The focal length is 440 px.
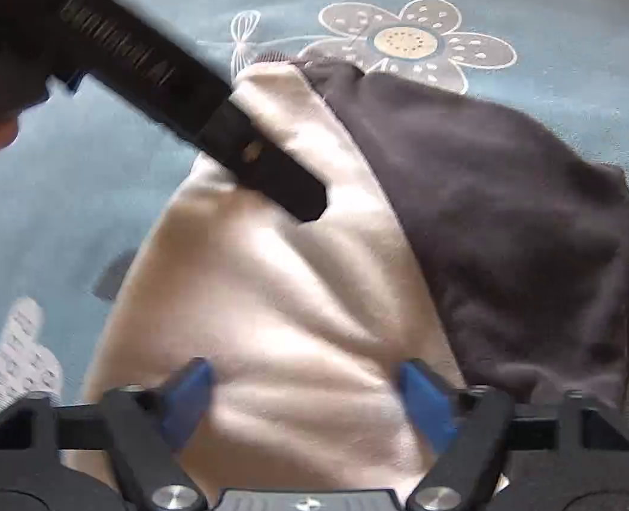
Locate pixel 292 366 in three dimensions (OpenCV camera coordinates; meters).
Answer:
(-0.007, 0.035, 0.140)

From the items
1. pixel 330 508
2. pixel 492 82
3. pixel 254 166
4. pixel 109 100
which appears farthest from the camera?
pixel 109 100

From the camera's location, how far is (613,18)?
293 millimetres

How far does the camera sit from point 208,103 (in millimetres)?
109

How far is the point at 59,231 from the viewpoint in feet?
0.874

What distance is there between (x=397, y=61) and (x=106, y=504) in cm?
30.8

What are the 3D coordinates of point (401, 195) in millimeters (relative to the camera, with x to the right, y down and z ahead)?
(35, -24, 178)

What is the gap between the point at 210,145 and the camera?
116 millimetres

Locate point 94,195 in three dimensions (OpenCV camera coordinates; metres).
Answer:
(-0.148, -0.041, 0.275)

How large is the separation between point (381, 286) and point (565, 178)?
108 mm

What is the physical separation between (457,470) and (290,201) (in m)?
0.091

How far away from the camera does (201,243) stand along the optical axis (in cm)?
17.0

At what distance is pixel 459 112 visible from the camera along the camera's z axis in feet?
0.686

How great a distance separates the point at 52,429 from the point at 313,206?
96 millimetres

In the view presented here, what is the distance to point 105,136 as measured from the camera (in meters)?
0.303

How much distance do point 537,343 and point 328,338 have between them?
0.076 meters

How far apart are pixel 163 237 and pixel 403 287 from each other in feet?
0.308

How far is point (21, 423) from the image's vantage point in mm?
74

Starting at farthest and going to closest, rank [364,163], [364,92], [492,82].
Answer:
[492,82]
[364,92]
[364,163]

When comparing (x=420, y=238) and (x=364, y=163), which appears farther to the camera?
(x=364, y=163)

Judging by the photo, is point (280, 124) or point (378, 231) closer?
point (378, 231)

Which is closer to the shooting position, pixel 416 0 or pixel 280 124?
pixel 280 124

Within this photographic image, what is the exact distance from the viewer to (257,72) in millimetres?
240
